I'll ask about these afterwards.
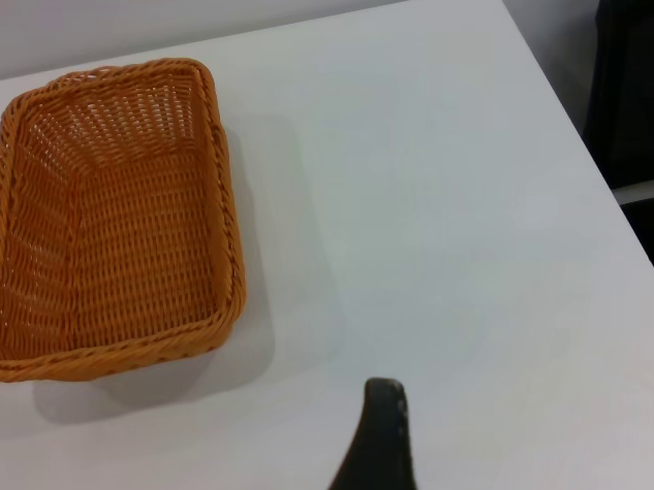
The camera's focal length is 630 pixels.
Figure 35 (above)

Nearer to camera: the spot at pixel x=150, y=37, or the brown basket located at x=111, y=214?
The brown basket located at x=111, y=214.

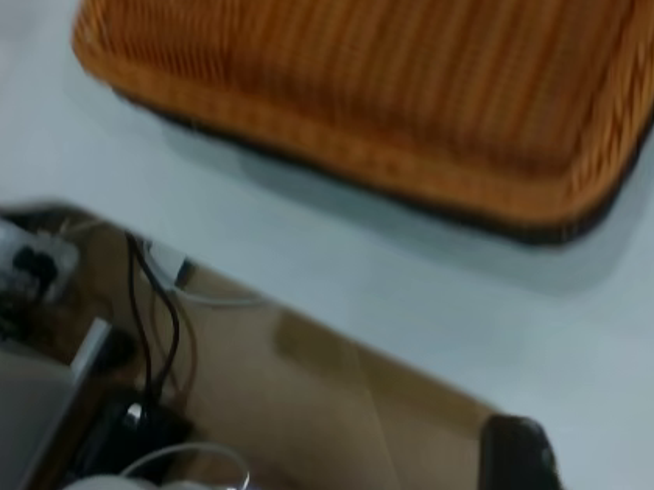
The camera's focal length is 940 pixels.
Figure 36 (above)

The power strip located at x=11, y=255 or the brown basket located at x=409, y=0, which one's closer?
The brown basket.

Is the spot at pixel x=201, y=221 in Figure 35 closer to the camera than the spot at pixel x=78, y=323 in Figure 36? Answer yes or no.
Yes.

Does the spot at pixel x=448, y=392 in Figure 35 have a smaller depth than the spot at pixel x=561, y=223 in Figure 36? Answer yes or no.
No.

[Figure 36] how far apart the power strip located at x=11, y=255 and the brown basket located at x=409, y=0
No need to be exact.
111 cm.

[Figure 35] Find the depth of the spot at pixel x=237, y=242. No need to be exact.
49 cm.

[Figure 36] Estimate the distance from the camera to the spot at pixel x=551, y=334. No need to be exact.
52 cm.

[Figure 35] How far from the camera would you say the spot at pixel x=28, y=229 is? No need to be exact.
54 cm.

